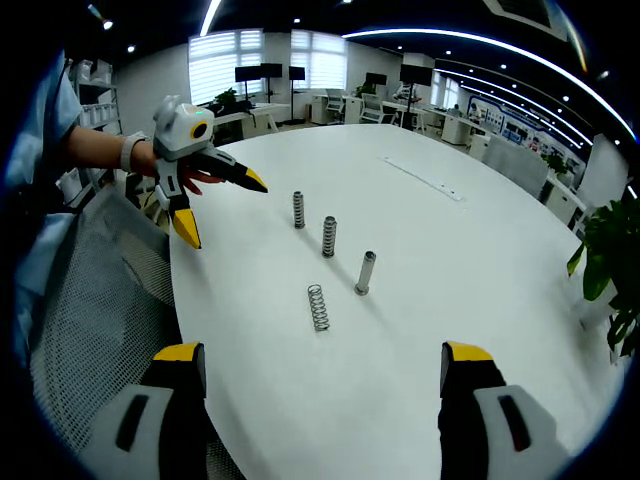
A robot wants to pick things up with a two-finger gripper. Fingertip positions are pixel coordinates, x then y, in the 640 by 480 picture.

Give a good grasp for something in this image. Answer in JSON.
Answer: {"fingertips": [[352, 288], [376, 262]]}

